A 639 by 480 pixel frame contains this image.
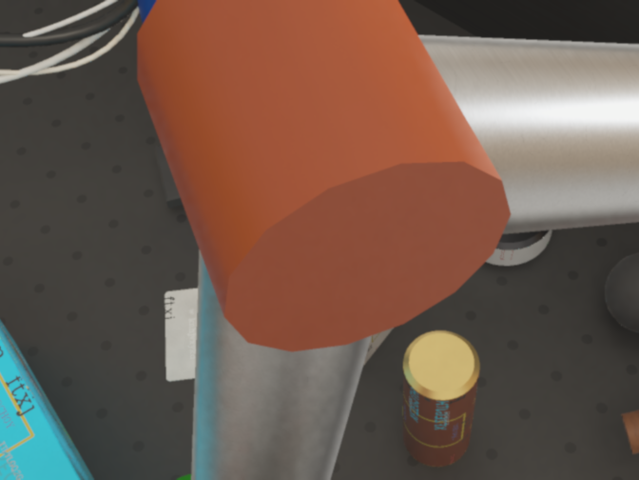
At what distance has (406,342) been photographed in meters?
0.890

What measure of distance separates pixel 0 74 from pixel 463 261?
617 mm

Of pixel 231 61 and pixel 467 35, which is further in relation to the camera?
pixel 467 35

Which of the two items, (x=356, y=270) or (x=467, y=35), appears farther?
(x=467, y=35)

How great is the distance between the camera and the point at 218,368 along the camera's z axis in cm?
37.6

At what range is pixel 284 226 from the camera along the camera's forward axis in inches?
10.18

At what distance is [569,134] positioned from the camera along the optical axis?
32.2 centimetres

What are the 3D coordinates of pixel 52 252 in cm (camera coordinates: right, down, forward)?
(-24.0, 1.2, 96.2)

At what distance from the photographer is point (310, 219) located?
26.0 centimetres

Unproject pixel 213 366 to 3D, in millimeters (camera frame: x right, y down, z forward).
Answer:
(-38, 45, 379)

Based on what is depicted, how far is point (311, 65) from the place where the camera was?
0.274 m

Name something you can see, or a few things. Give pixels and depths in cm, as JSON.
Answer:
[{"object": "can", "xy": [438, 397], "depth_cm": 71.9}]

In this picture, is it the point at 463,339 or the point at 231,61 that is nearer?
the point at 231,61

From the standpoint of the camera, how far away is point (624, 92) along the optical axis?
1.107 ft

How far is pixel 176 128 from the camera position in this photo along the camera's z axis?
0.964ft

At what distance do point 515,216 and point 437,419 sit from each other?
44.1cm

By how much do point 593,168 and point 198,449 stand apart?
0.212 meters

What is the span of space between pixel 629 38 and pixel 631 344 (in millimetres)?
267
